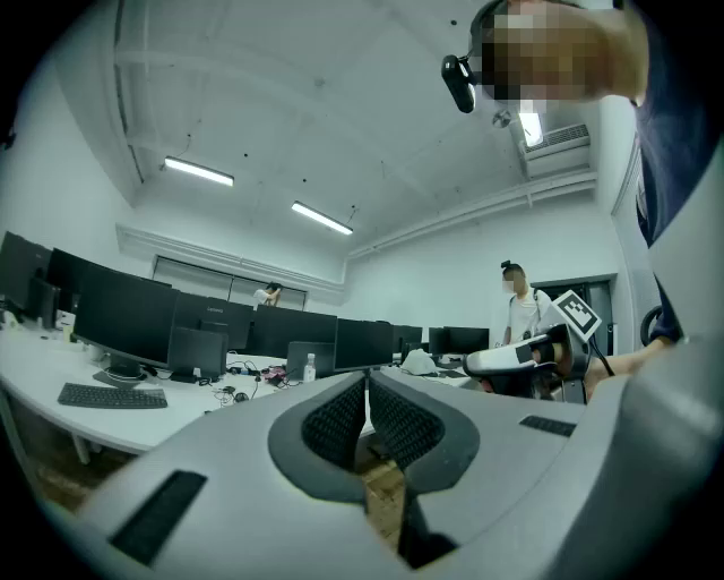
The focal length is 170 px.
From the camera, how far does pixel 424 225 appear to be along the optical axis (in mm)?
2641

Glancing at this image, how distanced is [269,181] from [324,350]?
9.359 ft

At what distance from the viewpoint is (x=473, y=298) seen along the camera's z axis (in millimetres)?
2148

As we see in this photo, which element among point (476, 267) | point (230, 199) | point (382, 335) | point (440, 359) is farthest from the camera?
point (230, 199)

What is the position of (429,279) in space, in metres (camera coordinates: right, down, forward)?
(1.091, -0.192, 2.717)

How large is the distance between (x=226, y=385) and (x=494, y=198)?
10.353 ft

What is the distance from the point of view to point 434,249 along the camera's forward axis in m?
2.755

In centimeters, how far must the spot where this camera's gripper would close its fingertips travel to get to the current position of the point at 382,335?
116.2

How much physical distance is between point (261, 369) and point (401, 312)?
2.437 meters

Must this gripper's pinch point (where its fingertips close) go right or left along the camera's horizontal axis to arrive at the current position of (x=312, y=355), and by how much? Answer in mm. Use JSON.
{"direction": "left", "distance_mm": 298}

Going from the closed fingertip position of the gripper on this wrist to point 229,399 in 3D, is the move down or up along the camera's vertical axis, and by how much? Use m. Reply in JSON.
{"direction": "down", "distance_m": 0.411}

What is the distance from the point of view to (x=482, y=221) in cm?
222.8

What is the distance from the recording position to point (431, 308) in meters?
2.580

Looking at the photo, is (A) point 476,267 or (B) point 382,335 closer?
(B) point 382,335

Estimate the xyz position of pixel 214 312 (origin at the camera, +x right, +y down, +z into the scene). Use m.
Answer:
(-0.904, 0.129, 0.844)

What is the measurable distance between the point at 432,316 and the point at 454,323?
0.356 m

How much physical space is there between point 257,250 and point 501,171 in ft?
14.358

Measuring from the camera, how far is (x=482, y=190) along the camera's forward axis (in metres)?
2.121

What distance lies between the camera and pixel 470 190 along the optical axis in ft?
7.359

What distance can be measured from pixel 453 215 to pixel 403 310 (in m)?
1.741

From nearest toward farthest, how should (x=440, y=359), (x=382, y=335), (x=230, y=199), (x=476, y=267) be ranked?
(x=382, y=335), (x=440, y=359), (x=476, y=267), (x=230, y=199)

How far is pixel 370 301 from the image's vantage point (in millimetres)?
3557

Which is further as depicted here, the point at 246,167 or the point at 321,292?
the point at 321,292

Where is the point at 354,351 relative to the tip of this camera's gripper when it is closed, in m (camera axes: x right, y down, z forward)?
(-0.062, 0.331, 0.932)

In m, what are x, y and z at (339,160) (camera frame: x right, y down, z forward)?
(-0.341, -1.917, 2.144)

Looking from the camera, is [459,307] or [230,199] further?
[230,199]

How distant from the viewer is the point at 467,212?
2107 millimetres
